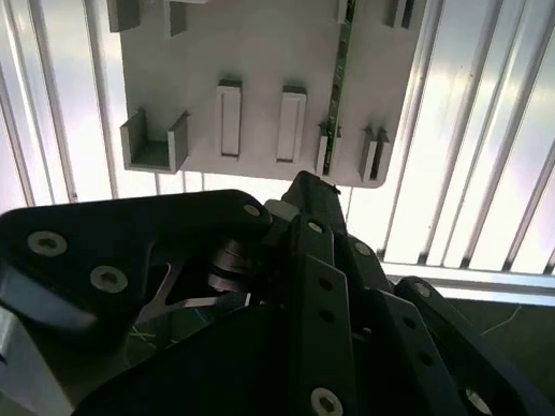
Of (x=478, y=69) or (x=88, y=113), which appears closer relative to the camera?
(x=478, y=69)

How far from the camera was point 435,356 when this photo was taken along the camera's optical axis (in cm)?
8.8

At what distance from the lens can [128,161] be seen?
0.307 m

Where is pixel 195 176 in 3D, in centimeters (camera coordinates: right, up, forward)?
(-6.8, 2.6, 36.0)

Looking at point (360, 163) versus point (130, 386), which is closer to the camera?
point (130, 386)

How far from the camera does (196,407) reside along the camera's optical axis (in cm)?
6.4

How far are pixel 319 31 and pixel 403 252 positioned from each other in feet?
0.678

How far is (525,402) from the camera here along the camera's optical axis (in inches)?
3.47

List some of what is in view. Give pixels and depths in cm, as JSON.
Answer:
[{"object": "grey holder plate", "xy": [253, 40], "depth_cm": 29.7}]

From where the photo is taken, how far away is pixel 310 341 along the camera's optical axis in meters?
0.077

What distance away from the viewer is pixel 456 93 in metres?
0.316

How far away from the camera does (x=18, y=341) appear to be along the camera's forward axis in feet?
0.243

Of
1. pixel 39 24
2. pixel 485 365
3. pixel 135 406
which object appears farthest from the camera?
pixel 39 24

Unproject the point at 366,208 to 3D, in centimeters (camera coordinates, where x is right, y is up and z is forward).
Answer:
(7.7, -0.1, 36.7)

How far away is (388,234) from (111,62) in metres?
0.266

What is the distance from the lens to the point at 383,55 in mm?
298

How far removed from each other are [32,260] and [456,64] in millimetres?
311
